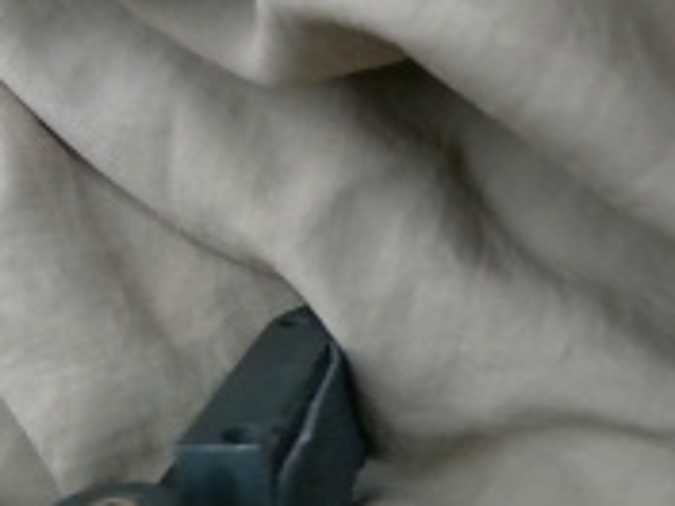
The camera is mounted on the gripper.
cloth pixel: column 542, row 419
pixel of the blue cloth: can't see any blue cloth
